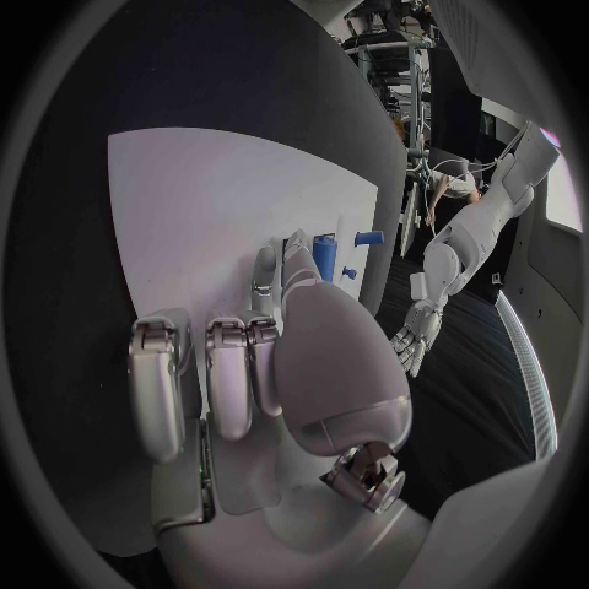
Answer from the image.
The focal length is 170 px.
From the camera, how far is the spot at pixel 313,189? (Unit: cm) Reply in plain English.
15.6cm or so.
Please tell me the depth of the spot at pixel 384,127 as seen from the camera. (Unit: cm) Reply in plain English.
Its depth is about 25.9cm.
Is it the spot at pixel 381,152 or the spot at pixel 351,125 that's farther from the camera? Reply in plain English.
The spot at pixel 381,152 is farther.
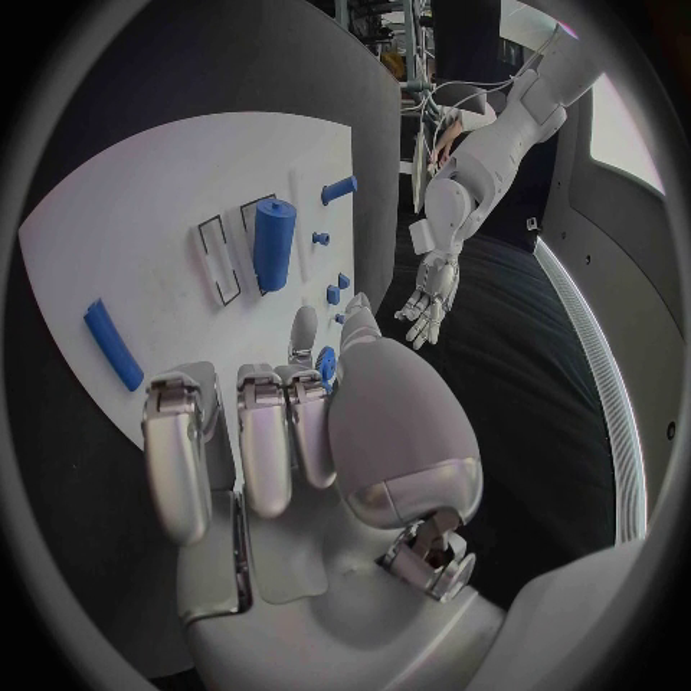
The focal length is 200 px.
From the camera, how far is the spot at pixel 259,282? (Unit: cm) Reply in plain English.
15.9cm or so.
Please tell me the depth of the spot at pixel 300,294 as seen from the camera. (Unit: cm) Reply in plain English.
Its depth is about 24.5cm.
Is it the spot at pixel 500,245 or the spot at pixel 219,323 that's farther from the camera? Reply in plain English.
The spot at pixel 500,245 is farther.
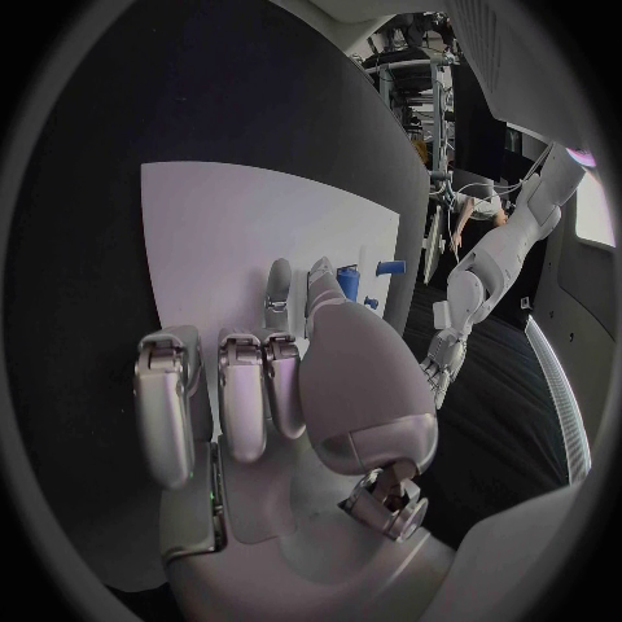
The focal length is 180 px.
From the camera, how far is the spot at pixel 447,407? (Unit: cm) Reply in plain English.
80.0cm or so.
Please tell me the depth of the spot at pixel 266,193 as seen from the camera. (Unit: cm) Reply in plain English.
Its depth is about 11.2cm.
Is it the spot at pixel 252,284 or the spot at pixel 442,162 that's farther from the camera? Reply in plain English.
The spot at pixel 442,162 is farther.
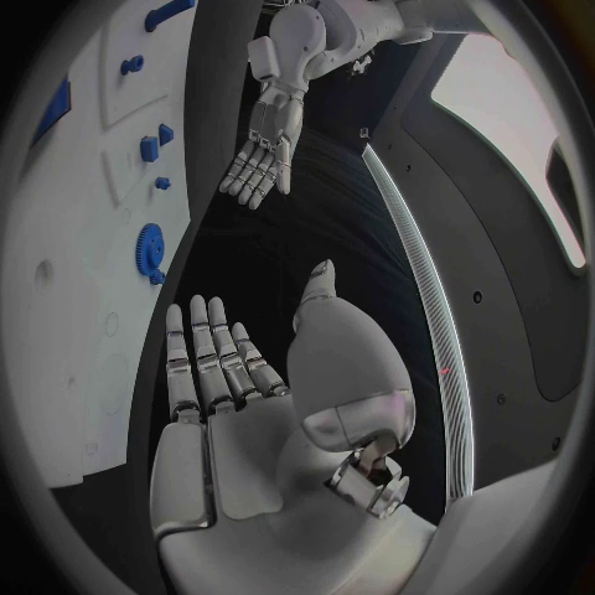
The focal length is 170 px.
From the camera, how far is the spot at pixel 311,136? (Unit: cm) Reply in plain English.
183.1cm or so.
Please tell me the depth of the spot at pixel 197,177 as seen from the camera. (Unit: cm) Reply in plain English.
Its depth is about 31.8cm.
Is it the spot at pixel 215,155 or the spot at pixel 339,141 that's farther from the camera? Reply in plain English.
The spot at pixel 339,141 is farther.
